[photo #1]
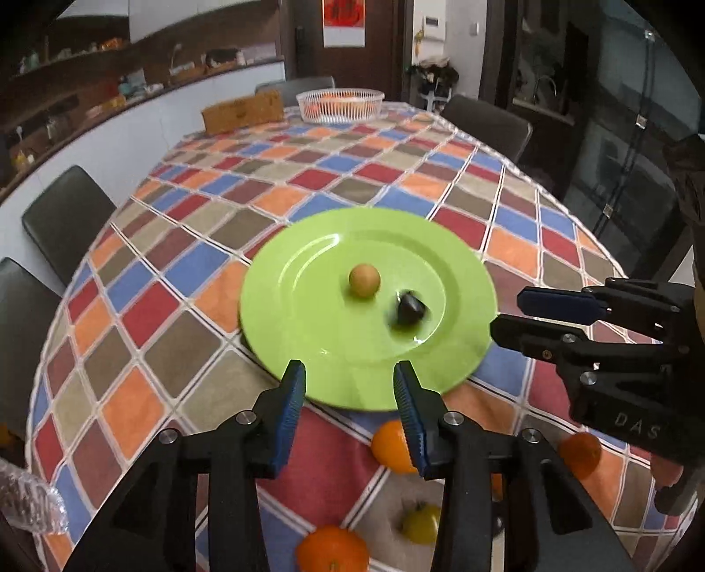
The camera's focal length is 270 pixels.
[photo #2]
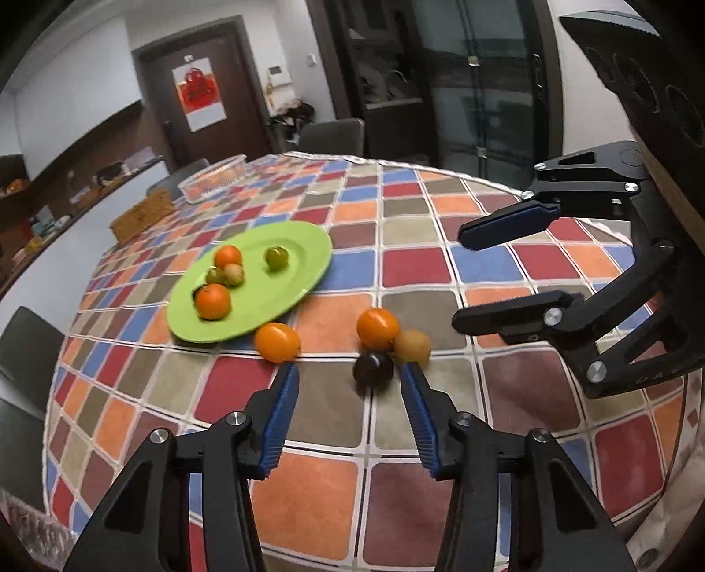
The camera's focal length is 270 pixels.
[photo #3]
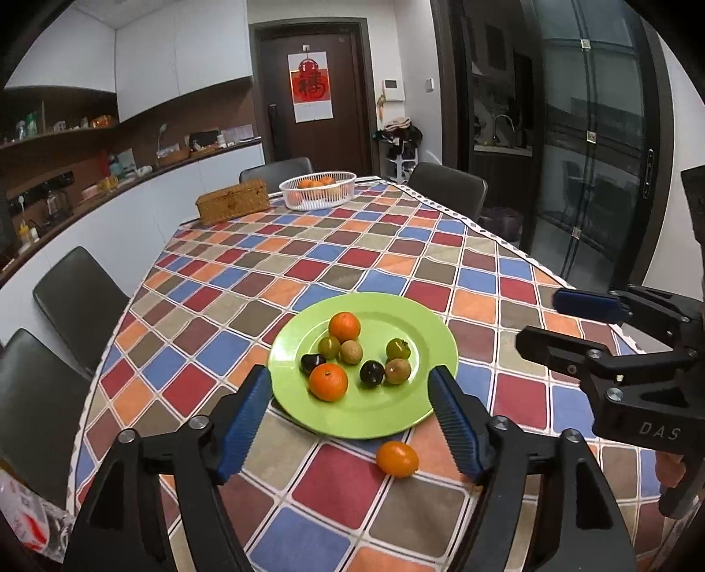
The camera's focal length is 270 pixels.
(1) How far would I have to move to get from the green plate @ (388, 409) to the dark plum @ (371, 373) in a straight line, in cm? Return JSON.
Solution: {"answer_cm": 4.2}
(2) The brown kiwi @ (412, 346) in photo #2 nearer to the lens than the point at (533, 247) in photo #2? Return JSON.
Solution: {"answer": true}
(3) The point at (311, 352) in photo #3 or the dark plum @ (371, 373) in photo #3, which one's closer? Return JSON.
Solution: {"answer": "dark plum @ (371, 373) in photo #3"}
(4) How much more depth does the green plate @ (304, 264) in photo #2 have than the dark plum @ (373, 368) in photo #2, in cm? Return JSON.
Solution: {"answer_cm": 12.4}
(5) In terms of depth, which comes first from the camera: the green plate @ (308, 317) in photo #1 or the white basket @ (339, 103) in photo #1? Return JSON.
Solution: {"answer": "green plate"}
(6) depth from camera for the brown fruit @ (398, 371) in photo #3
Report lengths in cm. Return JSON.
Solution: {"answer_cm": 27.1}
